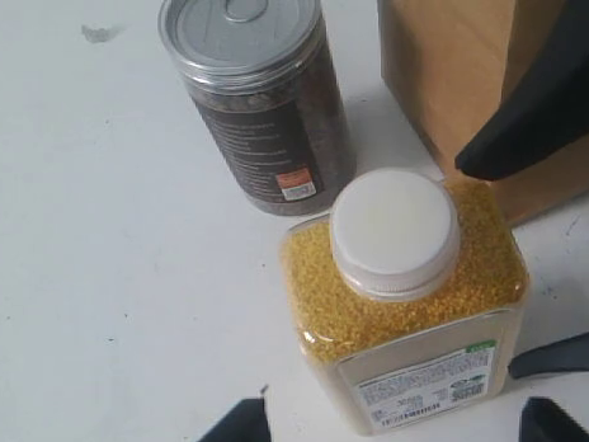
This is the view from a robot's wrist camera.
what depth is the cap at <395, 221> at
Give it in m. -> 0.186
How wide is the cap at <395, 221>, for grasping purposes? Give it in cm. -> 3.8
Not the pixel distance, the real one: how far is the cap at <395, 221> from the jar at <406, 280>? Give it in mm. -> 19
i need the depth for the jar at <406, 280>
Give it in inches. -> 7.1
